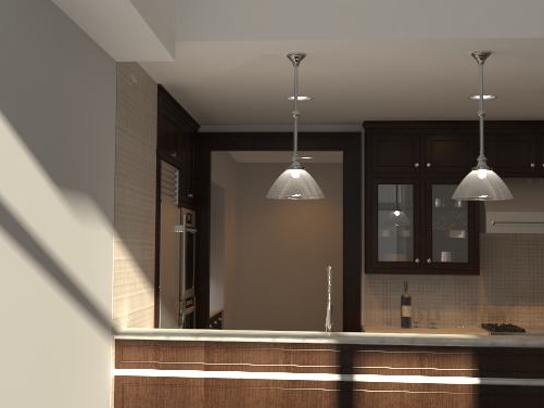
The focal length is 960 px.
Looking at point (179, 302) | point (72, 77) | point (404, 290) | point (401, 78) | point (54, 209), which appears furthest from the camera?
point (404, 290)

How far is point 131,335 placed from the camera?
4.89m

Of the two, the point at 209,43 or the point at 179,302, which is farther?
the point at 179,302

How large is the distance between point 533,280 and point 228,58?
3.94 metres

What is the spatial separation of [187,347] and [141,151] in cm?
131

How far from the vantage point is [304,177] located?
5.10m

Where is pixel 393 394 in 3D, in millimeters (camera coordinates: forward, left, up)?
(4845, -602, -947)

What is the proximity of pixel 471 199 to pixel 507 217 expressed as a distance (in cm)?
237

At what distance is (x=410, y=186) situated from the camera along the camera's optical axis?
7.89 metres

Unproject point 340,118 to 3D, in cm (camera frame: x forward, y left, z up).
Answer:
(780, -55, 69)

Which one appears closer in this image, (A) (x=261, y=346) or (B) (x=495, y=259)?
(A) (x=261, y=346)

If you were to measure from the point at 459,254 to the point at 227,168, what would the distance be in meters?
3.41

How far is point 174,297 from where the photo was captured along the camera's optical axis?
6935 millimetres

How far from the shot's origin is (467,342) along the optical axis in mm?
4815

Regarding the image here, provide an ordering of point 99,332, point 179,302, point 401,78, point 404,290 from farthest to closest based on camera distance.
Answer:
point 404,290, point 179,302, point 401,78, point 99,332

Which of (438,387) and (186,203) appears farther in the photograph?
(186,203)

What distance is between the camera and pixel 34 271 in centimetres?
349

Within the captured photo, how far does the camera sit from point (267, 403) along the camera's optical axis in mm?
4871

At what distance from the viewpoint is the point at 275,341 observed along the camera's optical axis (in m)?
4.86

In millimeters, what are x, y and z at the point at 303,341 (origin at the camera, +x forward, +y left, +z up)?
(4851, -156, -689)

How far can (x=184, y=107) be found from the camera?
7.22 m

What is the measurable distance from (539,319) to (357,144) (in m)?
2.07

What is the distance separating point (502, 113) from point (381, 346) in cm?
321
